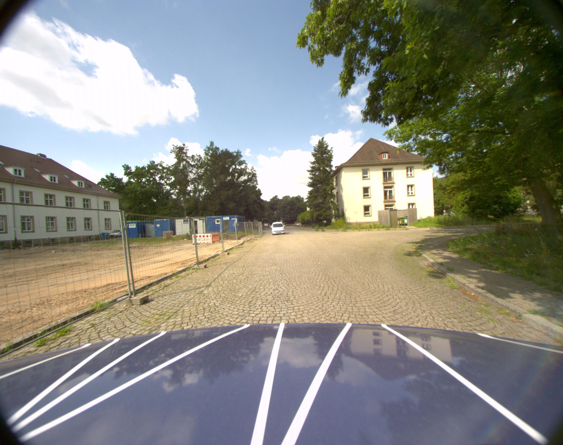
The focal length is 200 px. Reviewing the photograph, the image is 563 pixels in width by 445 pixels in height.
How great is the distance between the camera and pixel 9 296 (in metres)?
6.92

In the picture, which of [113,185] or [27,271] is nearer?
[27,271]

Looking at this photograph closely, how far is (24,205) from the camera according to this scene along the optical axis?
2914 centimetres

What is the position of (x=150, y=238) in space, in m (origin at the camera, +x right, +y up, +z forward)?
(-18.37, -1.92, 27.54)

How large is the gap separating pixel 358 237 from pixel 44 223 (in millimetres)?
46729

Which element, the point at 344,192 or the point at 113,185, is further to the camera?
the point at 113,185

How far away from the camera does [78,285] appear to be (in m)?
8.00

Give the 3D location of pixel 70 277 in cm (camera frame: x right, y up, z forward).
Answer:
(-1026, -255, 957)

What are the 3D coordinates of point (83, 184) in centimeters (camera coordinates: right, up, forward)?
(-3910, 786, 3891)

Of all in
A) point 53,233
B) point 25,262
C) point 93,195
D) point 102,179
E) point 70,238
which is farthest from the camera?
point 102,179

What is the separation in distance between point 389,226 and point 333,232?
7.31m

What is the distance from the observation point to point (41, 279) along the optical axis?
375 inches

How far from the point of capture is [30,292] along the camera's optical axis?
24.0ft

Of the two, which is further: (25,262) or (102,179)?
(102,179)

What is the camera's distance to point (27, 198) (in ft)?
97.3

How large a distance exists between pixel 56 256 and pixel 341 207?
40.9m

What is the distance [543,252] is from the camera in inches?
240

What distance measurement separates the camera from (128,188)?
58543 millimetres

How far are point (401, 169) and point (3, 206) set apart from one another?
62.0 m

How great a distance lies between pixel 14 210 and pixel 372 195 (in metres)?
56.1

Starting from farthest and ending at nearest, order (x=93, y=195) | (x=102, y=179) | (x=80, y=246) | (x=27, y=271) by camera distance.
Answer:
(x=102, y=179) > (x=93, y=195) > (x=80, y=246) > (x=27, y=271)

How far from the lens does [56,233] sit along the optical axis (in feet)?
108

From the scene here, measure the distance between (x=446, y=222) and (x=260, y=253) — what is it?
1043 inches
